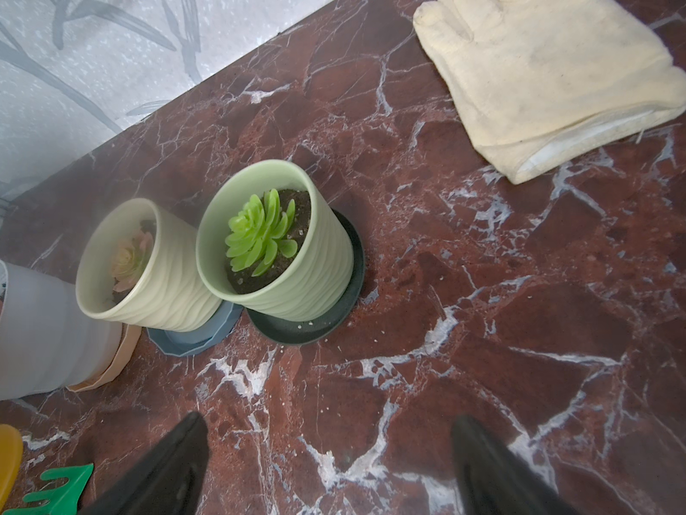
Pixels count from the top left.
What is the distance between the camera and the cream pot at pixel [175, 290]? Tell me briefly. It's about 10 inches away.
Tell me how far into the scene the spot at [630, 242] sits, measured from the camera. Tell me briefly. 8 inches or so.
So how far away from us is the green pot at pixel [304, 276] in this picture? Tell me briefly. 8 inches, roughly.
